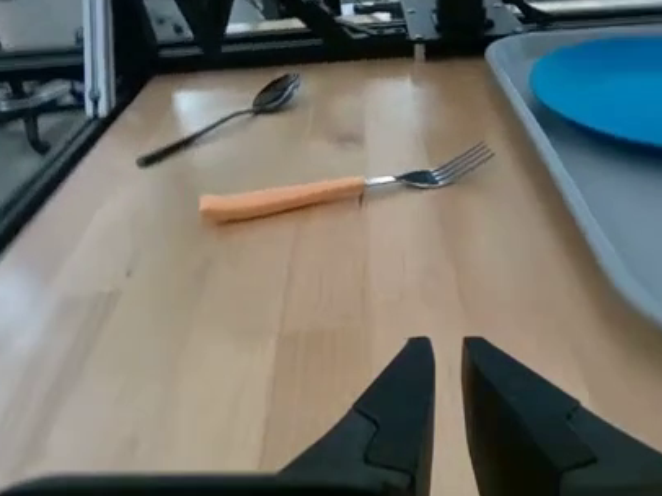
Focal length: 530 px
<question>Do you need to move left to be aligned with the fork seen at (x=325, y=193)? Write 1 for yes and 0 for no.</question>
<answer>1</answer>
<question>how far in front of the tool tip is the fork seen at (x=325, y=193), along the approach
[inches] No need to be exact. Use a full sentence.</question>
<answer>Only counting the approach direction, the fork seen at (x=325, y=193) is forward of the fingertip plane by 10 inches.</answer>
